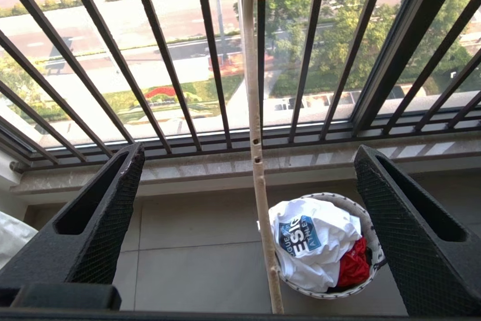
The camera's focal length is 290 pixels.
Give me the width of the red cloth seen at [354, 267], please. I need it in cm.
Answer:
10 centimeters
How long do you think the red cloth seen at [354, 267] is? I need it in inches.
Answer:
6 inches
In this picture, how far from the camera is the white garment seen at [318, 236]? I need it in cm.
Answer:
92 centimeters
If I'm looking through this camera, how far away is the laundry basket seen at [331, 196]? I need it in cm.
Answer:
106 centimeters
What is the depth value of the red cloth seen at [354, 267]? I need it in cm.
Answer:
93 centimeters
